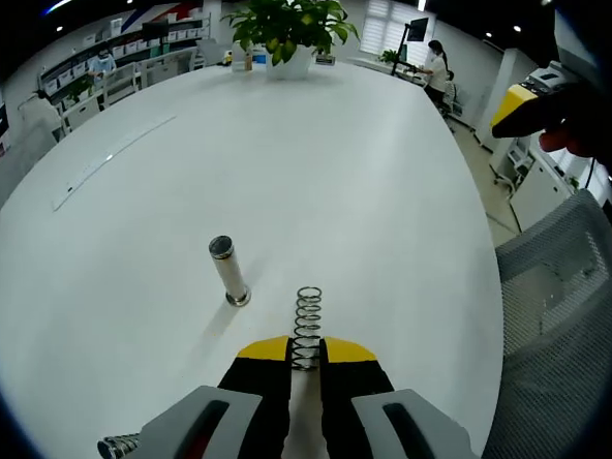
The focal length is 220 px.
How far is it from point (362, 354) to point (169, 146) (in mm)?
335

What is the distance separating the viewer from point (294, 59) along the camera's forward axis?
0.520m

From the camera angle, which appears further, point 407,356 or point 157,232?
point 157,232

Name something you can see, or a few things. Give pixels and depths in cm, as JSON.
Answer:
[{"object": "spring", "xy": [307, 319], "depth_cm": 13.1}]

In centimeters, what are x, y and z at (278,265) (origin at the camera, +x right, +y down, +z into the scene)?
(-2.0, 2.6, 15.6)

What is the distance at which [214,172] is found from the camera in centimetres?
22.1

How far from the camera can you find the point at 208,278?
14.2cm

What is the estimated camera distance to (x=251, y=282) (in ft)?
0.474

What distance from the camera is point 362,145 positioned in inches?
11.76

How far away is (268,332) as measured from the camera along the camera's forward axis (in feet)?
0.405

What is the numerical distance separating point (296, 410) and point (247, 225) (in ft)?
0.464

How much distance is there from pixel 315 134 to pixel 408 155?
0.488ft

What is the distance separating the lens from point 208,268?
0.147 m

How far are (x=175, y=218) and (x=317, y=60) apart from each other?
132.1 centimetres

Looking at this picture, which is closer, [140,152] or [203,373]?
[203,373]

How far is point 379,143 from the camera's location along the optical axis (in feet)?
1.035

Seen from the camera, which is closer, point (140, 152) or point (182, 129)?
point (140, 152)

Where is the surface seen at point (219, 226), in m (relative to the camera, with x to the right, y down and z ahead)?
(-0.072, -0.003, 0.173)
